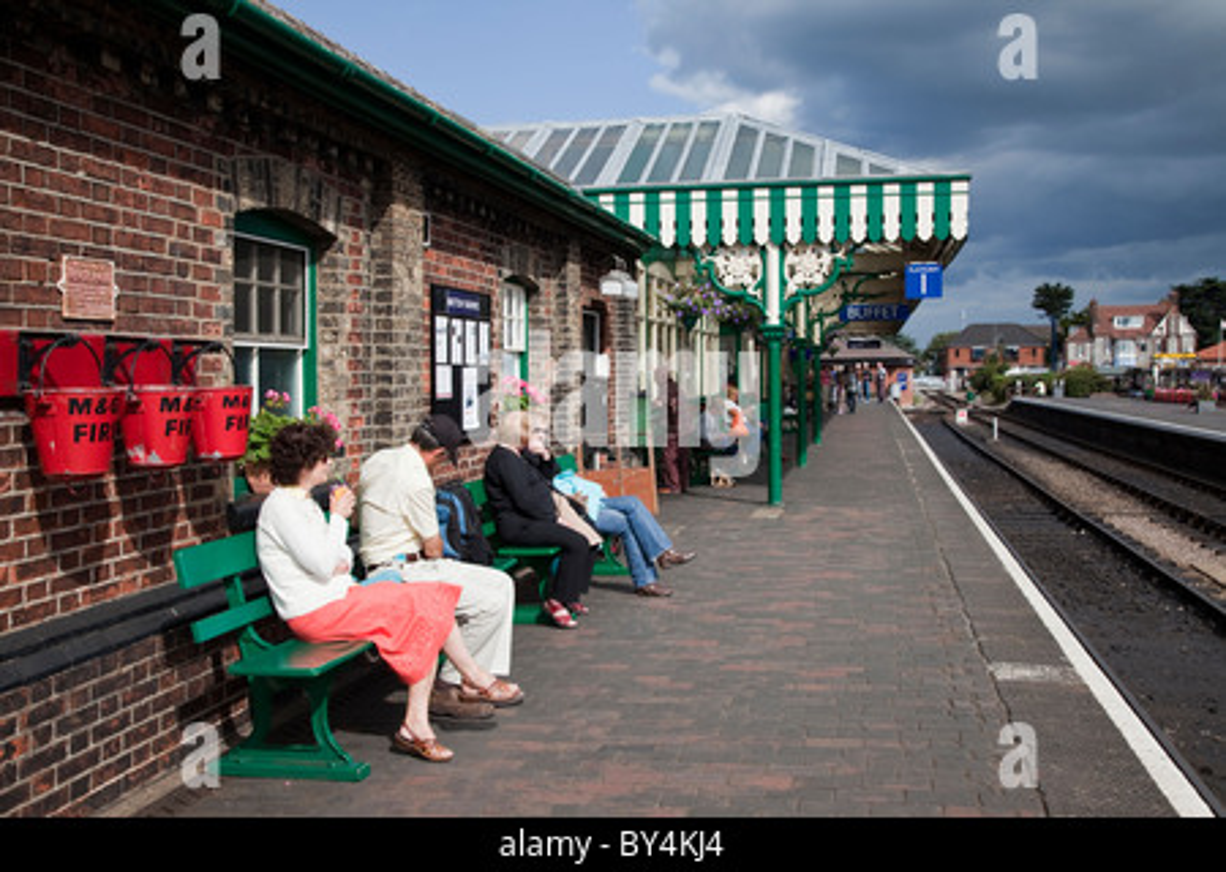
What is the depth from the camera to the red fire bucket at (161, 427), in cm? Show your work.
Edges: (157, 385), (157, 468)
Real size across the view ≈ 32.4 cm
Size in pixels = 468 − 385 = 83 px
Focal length ≈ 1100 px
Distance = focal length × real size ÷ size in pixels = 1100 × 32.4 ÷ 83 = 429.4 cm
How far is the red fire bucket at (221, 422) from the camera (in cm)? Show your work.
Edges: (221, 386), (221, 460)
Real size across the view ≈ 30.8 cm
Size in pixels = 460 − 386 = 74 px
Distance = focal length × real size ÷ size in pixels = 1100 × 30.8 ÷ 74 = 457.8 cm
